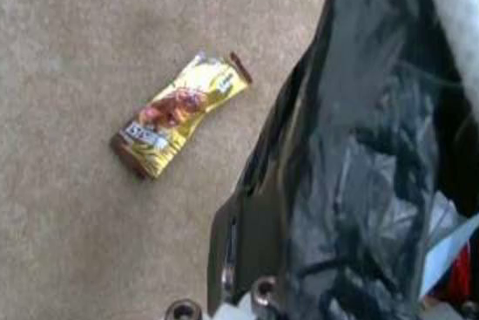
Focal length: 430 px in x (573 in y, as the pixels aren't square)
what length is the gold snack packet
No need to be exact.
19 cm

